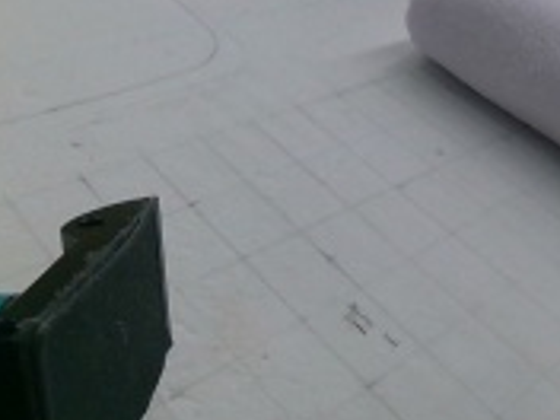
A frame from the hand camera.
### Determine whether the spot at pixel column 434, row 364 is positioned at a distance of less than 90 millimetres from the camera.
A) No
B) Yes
A

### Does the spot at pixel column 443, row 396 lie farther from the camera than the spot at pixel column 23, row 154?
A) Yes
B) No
B

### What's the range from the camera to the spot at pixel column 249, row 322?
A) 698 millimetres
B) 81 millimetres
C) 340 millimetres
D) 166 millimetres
D

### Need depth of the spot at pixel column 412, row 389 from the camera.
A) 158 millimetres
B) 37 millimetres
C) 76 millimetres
A

